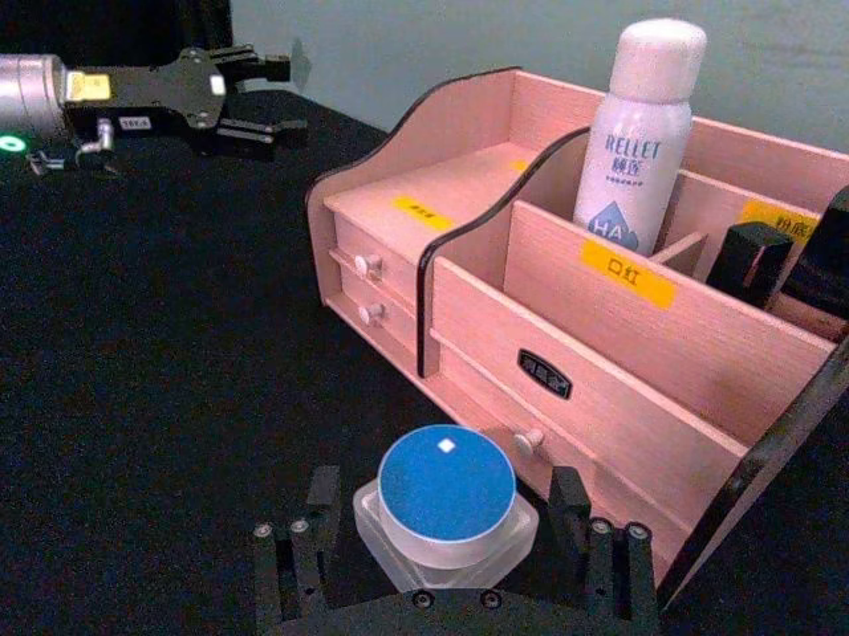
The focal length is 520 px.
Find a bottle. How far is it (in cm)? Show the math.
Position in the image: (644, 139)
Edges: (594, 117), (686, 145)
Apparent size = √((686 − 594)² + (145 − 117)²) = 96 px
Physical size ≈ 4.2 cm
Distance = focal length × physical size ÷ apparent size = 520 × 4.2 ÷ 96 = 22.8 cm
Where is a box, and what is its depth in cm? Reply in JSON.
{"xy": [597, 359], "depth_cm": 20.5}
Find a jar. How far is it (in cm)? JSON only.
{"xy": [445, 504], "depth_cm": 19.4}
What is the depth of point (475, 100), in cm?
37.6
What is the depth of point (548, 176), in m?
0.29
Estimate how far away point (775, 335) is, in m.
0.20
